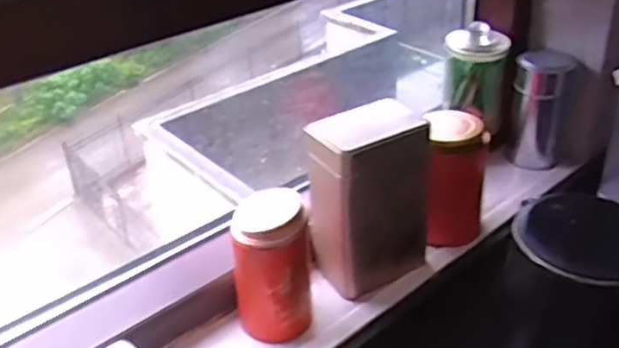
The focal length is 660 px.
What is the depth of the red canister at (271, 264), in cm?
72.2
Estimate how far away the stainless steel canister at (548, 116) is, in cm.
101.1
